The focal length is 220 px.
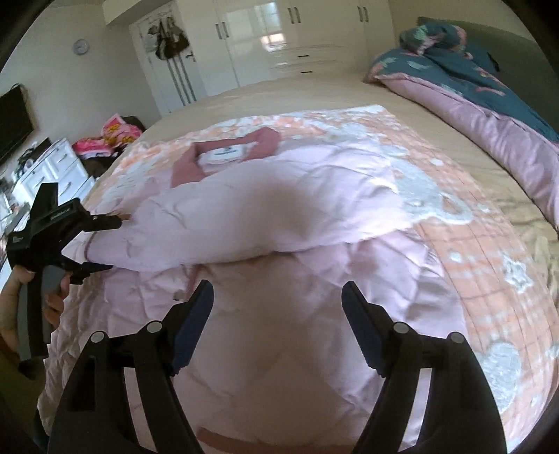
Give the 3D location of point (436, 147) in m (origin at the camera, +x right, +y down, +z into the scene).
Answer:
(0.354, -0.183, 0.356)

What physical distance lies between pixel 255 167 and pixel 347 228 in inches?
5.30

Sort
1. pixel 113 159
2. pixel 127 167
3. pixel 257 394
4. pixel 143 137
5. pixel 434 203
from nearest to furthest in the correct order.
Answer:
pixel 257 394 → pixel 434 203 → pixel 127 167 → pixel 143 137 → pixel 113 159

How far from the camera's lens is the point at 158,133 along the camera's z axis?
0.879 metres

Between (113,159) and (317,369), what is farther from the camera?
(113,159)

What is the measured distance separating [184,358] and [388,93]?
1.060 m

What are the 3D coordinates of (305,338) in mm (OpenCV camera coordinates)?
(22, 88, 156)

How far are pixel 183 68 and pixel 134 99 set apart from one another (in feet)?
2.617

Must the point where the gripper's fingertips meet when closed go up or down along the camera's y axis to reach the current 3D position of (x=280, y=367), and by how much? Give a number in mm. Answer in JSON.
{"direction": "down", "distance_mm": 72}

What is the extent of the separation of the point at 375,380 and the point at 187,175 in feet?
1.354

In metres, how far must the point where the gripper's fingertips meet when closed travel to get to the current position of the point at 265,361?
0.073

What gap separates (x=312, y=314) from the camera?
0.170 metres

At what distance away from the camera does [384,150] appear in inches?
14.38

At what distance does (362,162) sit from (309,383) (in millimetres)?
247

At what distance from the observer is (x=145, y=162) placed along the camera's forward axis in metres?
0.597

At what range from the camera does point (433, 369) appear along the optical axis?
0.052 m

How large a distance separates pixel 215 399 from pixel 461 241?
0.313 m

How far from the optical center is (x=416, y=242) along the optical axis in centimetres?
18.6

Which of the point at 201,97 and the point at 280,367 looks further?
the point at 201,97

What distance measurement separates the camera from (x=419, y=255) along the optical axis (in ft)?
0.574

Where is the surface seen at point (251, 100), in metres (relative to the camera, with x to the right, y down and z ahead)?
(-0.126, -0.606, 0.873)

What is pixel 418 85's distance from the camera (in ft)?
1.698

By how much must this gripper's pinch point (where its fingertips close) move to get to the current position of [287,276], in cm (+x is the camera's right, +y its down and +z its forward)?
(0.8, 0.8, 7.3)

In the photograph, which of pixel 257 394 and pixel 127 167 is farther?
pixel 127 167

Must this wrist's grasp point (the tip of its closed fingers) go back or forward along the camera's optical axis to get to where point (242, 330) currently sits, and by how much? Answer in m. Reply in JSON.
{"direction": "forward", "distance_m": 0.042}

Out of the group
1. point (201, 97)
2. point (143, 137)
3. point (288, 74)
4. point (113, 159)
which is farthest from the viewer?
point (201, 97)

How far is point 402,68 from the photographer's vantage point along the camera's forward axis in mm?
584
